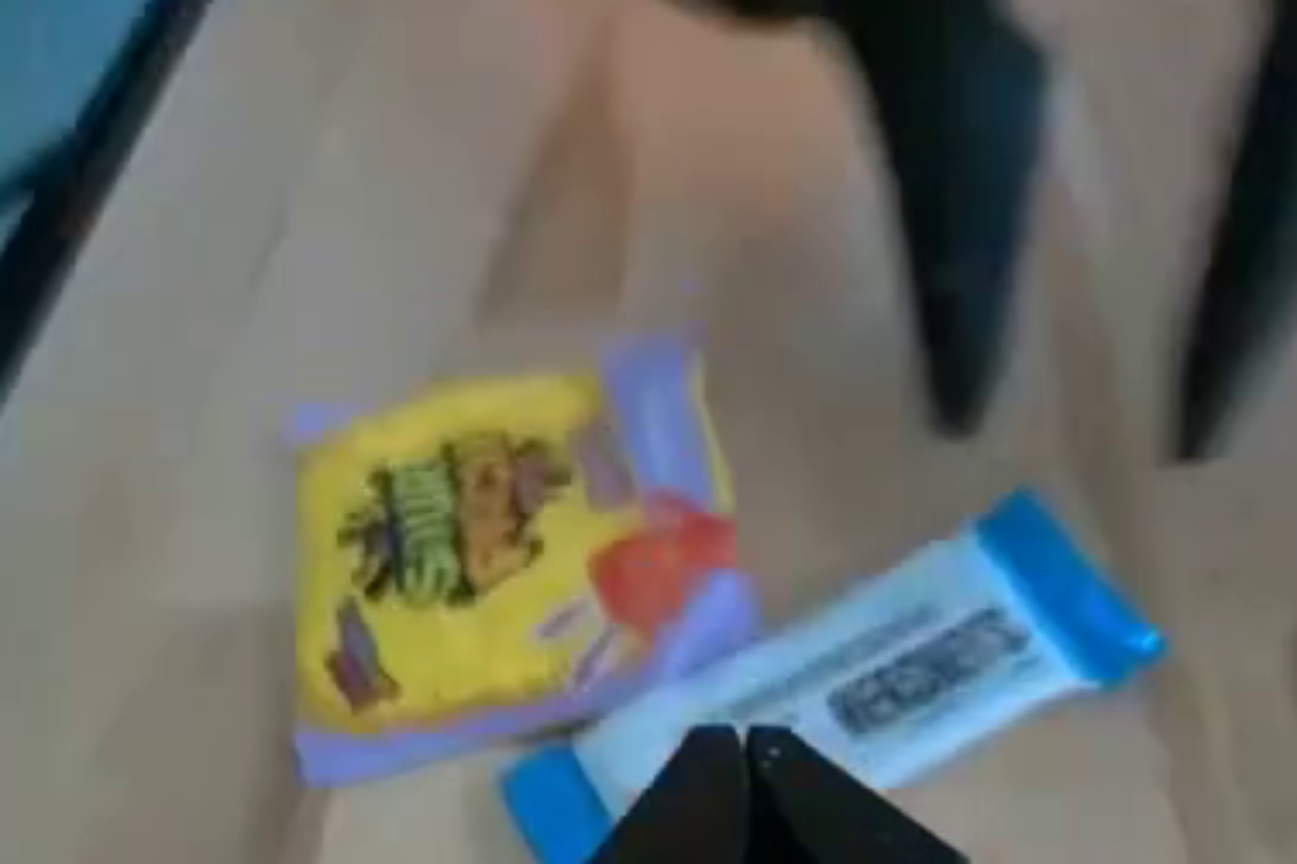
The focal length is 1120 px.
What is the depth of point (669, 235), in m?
0.242
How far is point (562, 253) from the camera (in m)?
0.243
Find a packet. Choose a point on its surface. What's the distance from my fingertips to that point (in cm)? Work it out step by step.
Where the fingertips would meet: pixel (756, 775), depth ≈ 10.9 cm
Packet: pixel (524, 583), depth ≈ 17.5 cm
Forward = object depth − fingertip depth = 17.5 − 10.9 = 6.6 cm
Right of the fingertips ≈ -3.0 cm
Down from the fingertips ≈ -1.9 cm
Total distance = √(forward² + right² + down²) = √(6.6² + (-3.0)² + (-1.9)²) = 7.5 cm
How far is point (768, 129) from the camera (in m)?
0.260
